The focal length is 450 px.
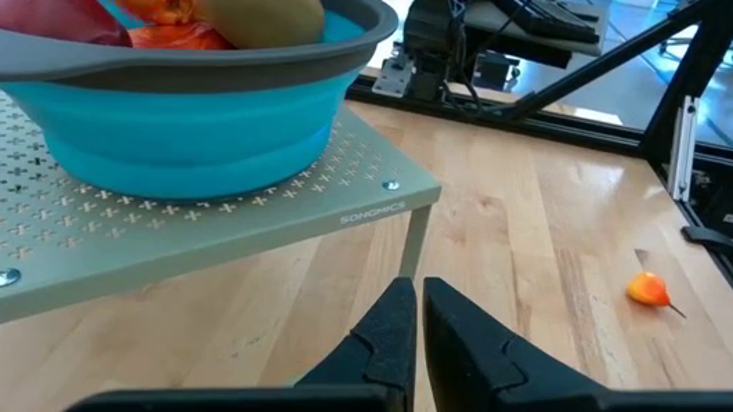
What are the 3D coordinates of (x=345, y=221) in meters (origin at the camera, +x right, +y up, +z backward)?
(-0.011, -0.008, -0.225)

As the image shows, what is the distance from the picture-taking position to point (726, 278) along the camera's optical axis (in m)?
0.461

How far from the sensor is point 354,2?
254mm

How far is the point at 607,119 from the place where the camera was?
2.524 feet

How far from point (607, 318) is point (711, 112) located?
3.710m

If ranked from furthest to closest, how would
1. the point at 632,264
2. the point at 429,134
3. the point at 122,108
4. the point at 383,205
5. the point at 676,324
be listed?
the point at 429,134
the point at 632,264
the point at 676,324
the point at 383,205
the point at 122,108

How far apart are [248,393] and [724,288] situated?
562 millimetres

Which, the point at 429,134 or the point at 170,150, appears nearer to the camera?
the point at 170,150

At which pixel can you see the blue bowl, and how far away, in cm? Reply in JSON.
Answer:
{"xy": [191, 126], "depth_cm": 16.0}

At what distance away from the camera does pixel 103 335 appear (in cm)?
32.1

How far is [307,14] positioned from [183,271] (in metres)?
0.154

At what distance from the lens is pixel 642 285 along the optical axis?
1.341 ft

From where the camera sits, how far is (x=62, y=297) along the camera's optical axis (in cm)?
16.4

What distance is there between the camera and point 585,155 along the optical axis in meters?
0.668

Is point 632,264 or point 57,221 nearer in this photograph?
point 57,221

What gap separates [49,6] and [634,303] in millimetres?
472

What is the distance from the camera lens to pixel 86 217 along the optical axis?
0.192m

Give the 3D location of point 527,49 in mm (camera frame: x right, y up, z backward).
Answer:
(363, 354, -1007)
